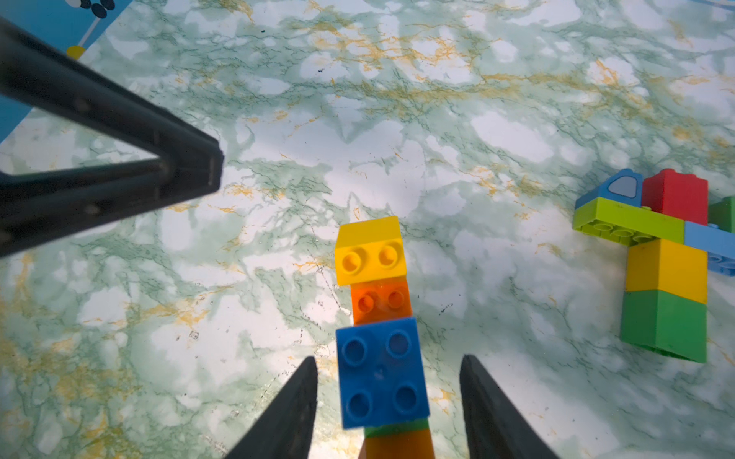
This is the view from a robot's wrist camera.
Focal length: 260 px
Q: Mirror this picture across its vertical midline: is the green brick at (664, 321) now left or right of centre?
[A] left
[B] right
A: [A] left
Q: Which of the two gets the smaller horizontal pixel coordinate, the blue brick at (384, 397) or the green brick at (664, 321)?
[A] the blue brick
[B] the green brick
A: [A] the blue brick
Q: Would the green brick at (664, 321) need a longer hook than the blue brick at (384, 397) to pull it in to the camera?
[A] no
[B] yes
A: [B] yes
